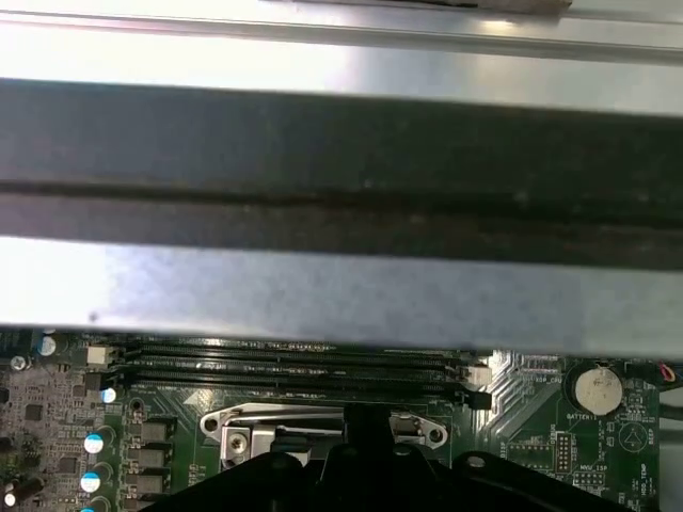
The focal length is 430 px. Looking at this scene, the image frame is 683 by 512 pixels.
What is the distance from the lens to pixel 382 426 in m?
0.133

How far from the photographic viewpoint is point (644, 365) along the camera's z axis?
0.175 meters

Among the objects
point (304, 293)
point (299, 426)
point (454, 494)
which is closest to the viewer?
point (304, 293)

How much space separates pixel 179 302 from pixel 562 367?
0.188 metres

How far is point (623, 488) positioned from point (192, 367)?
0.188 metres

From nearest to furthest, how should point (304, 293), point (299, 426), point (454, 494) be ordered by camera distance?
point (304, 293) → point (454, 494) → point (299, 426)

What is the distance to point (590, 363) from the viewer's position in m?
0.176

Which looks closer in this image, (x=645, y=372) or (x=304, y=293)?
(x=304, y=293)

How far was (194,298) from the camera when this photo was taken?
3.2cm

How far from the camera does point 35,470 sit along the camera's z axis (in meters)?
0.174

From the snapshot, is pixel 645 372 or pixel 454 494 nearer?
pixel 454 494

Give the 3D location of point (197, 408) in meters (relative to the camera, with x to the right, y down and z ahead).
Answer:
(-0.059, 0.062, 0.176)

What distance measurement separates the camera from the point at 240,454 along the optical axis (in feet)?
0.560

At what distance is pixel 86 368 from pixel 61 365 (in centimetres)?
1.0

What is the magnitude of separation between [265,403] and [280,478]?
3.10 inches

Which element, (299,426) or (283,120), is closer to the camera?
(283,120)

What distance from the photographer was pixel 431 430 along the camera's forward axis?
17.7 cm

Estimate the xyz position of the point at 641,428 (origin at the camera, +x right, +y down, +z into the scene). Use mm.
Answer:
(129, 71, 178)

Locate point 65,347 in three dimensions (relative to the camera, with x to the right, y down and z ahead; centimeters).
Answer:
(-11.5, 3.6, 17.6)

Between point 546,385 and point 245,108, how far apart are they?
186 mm

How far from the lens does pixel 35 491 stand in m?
0.171

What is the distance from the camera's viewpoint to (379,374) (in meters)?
0.176

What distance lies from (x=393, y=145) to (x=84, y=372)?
0.190 meters
